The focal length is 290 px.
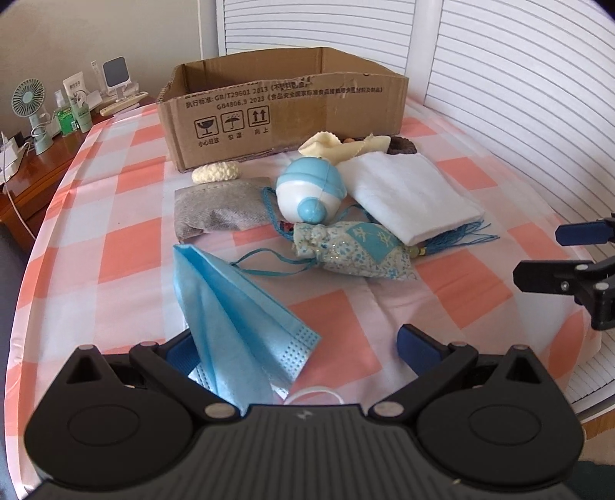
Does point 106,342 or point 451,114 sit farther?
point 451,114

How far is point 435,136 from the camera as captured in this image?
32.3 centimetres

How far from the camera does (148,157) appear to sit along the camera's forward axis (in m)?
0.284

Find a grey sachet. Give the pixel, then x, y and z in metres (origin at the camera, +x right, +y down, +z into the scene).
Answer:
(218, 210), at (-0.060, -0.034, 0.192)

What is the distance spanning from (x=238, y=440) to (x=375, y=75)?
30.2 centimetres

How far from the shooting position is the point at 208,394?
0.217 feet

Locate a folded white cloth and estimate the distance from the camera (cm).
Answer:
(407, 195), 20.4 cm

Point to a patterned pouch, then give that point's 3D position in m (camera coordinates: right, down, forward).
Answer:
(354, 253), at (0.028, -0.003, 0.163)

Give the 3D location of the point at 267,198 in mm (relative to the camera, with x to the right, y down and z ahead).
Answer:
(-27, -44, 206)

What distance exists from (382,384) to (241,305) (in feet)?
0.271

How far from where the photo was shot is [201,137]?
0.769ft

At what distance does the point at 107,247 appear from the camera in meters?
0.196

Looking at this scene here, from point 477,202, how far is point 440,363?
8.61 inches

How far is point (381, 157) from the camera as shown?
235 mm

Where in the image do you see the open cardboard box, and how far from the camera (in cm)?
(283, 119), 25.0 cm

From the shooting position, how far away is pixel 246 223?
0.654ft

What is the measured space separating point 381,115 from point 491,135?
0.275 metres

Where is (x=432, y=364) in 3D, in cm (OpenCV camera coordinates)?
(5.0, 4.2, 10.0)

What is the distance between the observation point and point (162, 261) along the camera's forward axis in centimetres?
18.9

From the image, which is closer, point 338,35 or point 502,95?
point 502,95

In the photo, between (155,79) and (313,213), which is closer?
(313,213)

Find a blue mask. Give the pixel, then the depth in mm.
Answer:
(235, 319), 124 mm

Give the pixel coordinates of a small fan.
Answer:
(28, 102)
